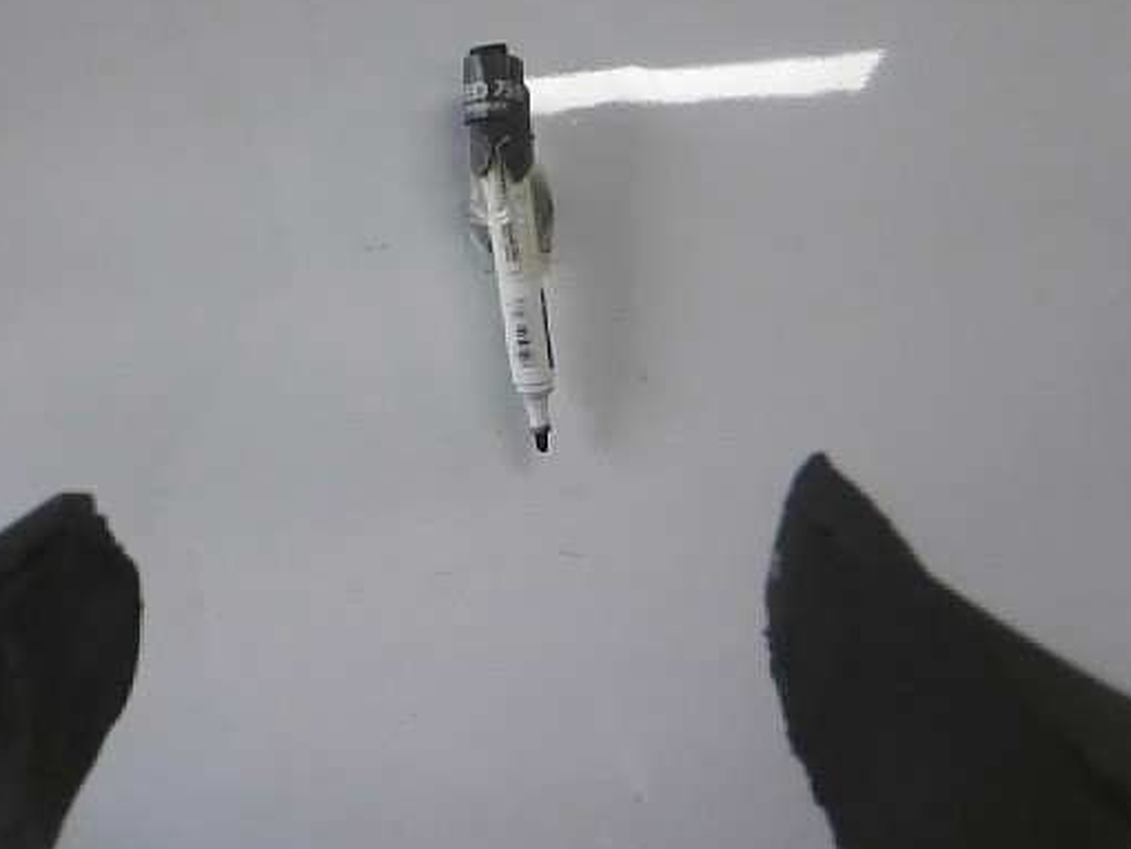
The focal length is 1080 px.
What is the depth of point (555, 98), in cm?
37.6
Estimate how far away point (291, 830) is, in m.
0.415
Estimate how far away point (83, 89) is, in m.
0.376
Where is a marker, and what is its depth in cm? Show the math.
Pixel: (508, 187)
Edge pixels: (499, 44), (524, 404)
Apparent size = sqrt((524 - 499)**2 + (404 - 44)**2) = 361 px
Physical size ~ 12.0 cm
Distance from the camera = focal length * physical size / apparent size = 1080 * 12.0 / 361 = 35.9 cm
